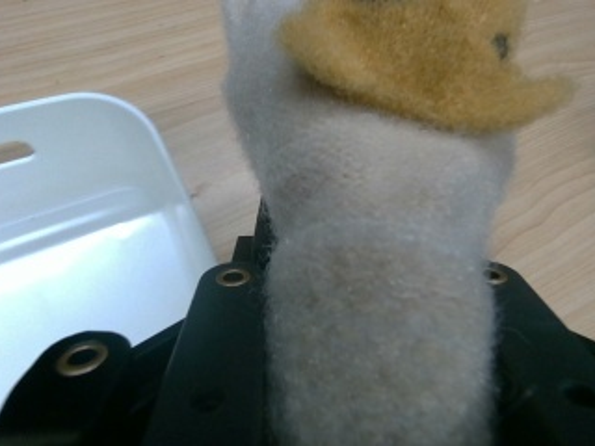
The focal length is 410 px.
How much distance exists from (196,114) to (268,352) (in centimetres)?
27.3

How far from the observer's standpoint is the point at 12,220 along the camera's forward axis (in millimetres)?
261

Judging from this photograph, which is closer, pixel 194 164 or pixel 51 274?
pixel 51 274

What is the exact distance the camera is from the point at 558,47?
1.289ft

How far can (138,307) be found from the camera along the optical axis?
261 mm

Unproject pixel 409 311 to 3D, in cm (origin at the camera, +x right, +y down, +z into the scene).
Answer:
(1.7, 1.3, 6.1)

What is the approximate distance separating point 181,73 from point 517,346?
1.029 ft

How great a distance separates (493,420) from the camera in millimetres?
59

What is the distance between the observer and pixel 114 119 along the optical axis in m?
0.21

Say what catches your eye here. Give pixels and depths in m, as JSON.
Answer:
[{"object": "white tray", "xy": [54, 244], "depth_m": 0.264}, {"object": "plush toy", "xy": [380, 231], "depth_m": 0.065}]

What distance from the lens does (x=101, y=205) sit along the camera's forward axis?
0.27m

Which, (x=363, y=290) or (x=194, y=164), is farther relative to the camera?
(x=194, y=164)

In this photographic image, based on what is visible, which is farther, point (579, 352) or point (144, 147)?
point (144, 147)

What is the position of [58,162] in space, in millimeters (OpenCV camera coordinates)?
(-139, -35, 239)

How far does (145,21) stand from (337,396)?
35.1 cm

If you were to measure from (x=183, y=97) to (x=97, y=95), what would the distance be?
0.383ft

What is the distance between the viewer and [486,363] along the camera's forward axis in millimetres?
61

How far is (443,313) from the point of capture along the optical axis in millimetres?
62
